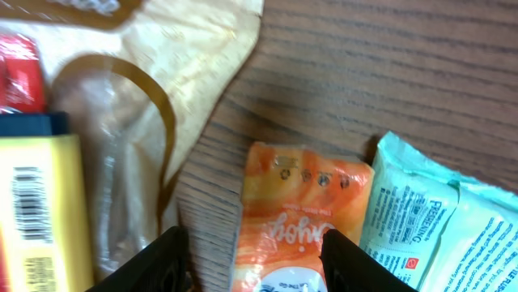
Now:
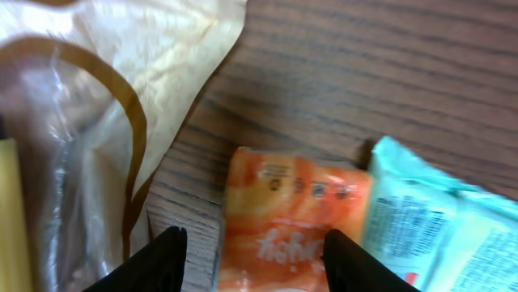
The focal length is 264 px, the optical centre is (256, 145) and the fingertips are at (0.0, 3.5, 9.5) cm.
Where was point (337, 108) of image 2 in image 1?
[346, 106]
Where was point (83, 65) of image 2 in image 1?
[127, 75]
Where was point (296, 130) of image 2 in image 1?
[307, 127]
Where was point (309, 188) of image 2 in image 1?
[315, 178]
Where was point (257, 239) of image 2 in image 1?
[269, 222]
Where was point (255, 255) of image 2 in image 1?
[267, 235]
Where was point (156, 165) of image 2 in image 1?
[184, 158]
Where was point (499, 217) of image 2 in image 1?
[499, 208]
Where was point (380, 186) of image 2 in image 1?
[382, 177]
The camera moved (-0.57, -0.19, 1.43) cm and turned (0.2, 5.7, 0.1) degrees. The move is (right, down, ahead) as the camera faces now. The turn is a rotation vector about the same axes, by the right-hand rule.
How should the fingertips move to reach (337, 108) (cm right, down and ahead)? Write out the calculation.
Match in image 1: (346, 106)
Lens distortion: small
Corrected for the turn = (346, 106) rotated by (-0.2, -5.7, -0.1) degrees = (317, 108)
Shift in x = 317 − 337 = -20 px
Pixels from centre = 317 − 256 = 61 px
Depth = (focal length × move right − pixels from centre × move ahead) / shift = (264 × (-0.57) − 61 × 1.43) / (-20) = (-150.48 − 87.23) / (-20) = -237.71 / (-20) = 11.9 cm
Right of the camera = (x − centre x) × depth / focal length = (337 − 256) × 11.9 / 264 = 3.7 cm
Down from the camera = (y − centre y) × depth / focal length = (108 − 145) × 11.9 / 264 = -1.7 cm
From the fingertips = (right, down, depth) − fingertips = (3.7, -1.7, 11.9) − (0.0, 3.5, 9.5) = (3.7, -5.2, 2.4) cm
Between the fingers? no
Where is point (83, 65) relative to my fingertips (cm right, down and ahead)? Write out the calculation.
Match in image 1: (127, 75)
Lens distortion: small
Corrected for the turn = (127, 75) rotated by (-0.2, -5.7, -0.1) degrees = (93, 72)
Shift in x = 93 − 83 = 10 px
Pixels from centre = 93 − 256 = -163 px
Depth = (focal length × move right − pixels from centre × move ahead) / shift = (264 × (-0.57) − (-163) × 1.43) / 10 = (-150.48 − (-233.09)) / 10 = 82.61 / 10 = 8.3 cm
Right of the camera = (x − centre x) × depth / focal length = (83 − 256) × 8.3 / 264 = -5.4 cm
Down from the camera = (y − centre y) × depth / focal length = (65 − 145) × 8.3 / 264 = -2.5 cm
From the fingertips = (right, down, depth) − fingertips = (-5.4, -2.5, 8.3) − (0.0, 3.5, 9.5) = (-5.4, -6.0, -1.2) cm
Between the fingers? no
